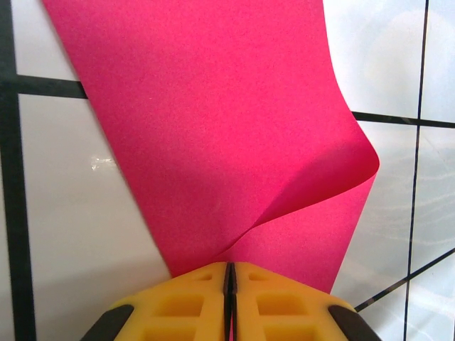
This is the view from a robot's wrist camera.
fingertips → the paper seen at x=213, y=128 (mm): 49
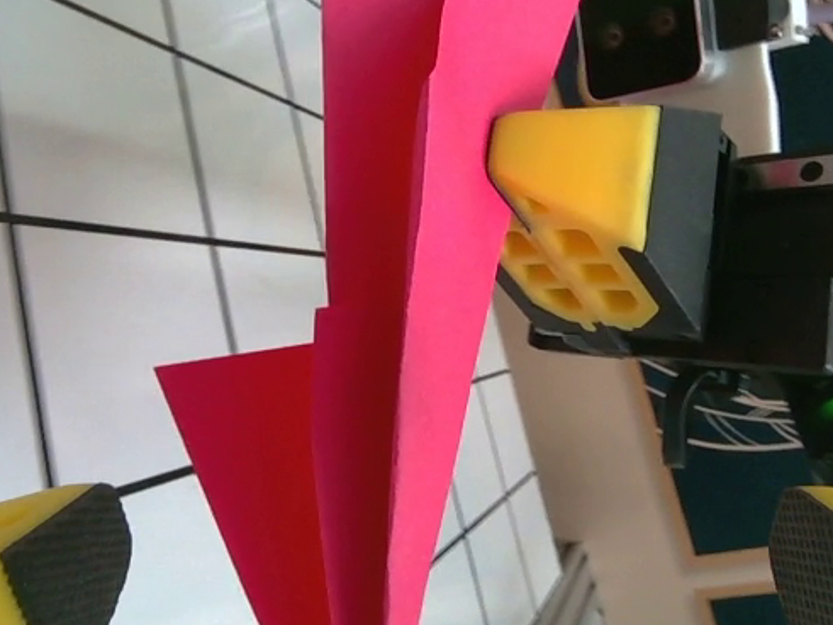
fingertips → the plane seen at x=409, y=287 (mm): 44
